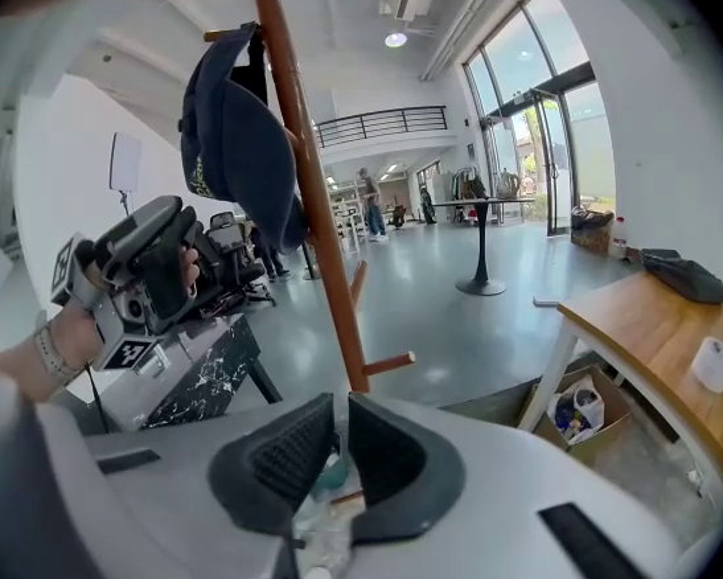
Query: What's the camera depth reading for the rack post at pixel (x=327, y=245)?
Result: About 24cm
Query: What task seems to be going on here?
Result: Handling a cap at a rack
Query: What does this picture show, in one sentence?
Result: It shows a gripper's view of a wooden rack with a dark blue cap hanging on it, inside a large, bright indoor space.
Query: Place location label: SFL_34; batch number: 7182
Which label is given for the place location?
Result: SFL_34
Query: Does the gap between the lens and the spot at (x=451, y=250) exceed 100cm? Yes or no?
Result: Yes
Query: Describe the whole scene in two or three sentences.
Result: A wide-angle view shows a bright, white-walled room with a shiny grey floor, tall windows and a balcony with a black railing. In the foreground, a dark blue cap hangs on a reddish-brown wooden rack above a pair of black gripper fingers, and a hand holding a black and white device is on the left. A wooden table, a cardboard box, a round-based table and a person standing can be seen further around the room.
